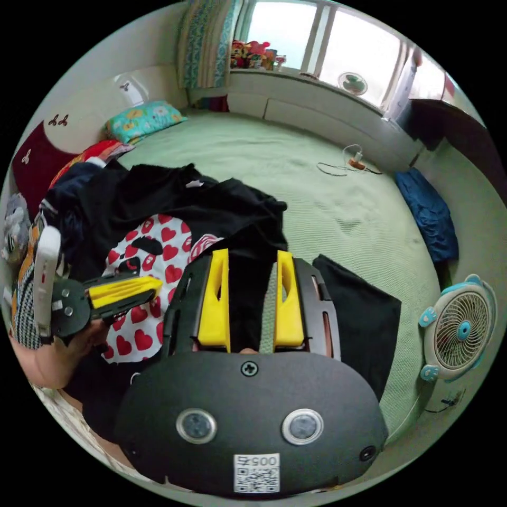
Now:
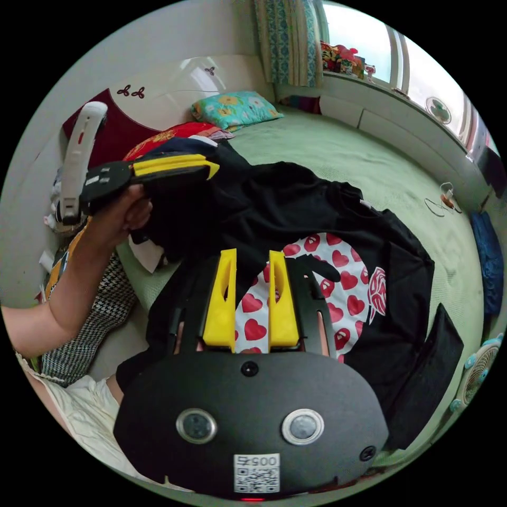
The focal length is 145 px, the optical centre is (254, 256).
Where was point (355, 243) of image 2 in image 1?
[186, 217]
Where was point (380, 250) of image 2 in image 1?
[217, 217]
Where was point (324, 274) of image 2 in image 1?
[149, 250]
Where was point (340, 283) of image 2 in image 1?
[161, 256]
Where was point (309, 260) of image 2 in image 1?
[142, 241]
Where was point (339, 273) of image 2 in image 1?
[163, 247]
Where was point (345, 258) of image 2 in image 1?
[173, 232]
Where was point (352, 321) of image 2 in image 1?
[169, 289]
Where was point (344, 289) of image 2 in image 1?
[164, 260]
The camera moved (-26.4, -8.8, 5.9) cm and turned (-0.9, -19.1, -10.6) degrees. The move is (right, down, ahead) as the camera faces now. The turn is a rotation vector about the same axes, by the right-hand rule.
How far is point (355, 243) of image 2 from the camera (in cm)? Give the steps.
Match in image 1: (186, 217)
Lens distortion: too large to triangulate
Depth by eye ≈ 29.2 cm
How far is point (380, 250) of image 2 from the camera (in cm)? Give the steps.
Match in image 1: (217, 217)
Lens distortion: too large to triangulate
Depth by eye ≈ 27.6 cm
